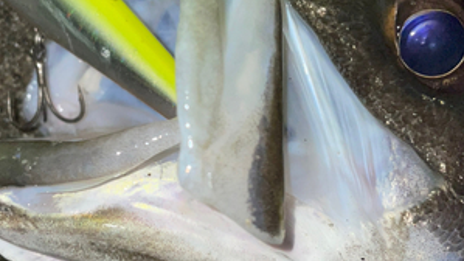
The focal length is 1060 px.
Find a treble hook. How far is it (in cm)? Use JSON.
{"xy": [41, 93], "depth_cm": 28.7}
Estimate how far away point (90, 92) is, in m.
0.279
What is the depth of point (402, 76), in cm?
24.0
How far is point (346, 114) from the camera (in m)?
0.236
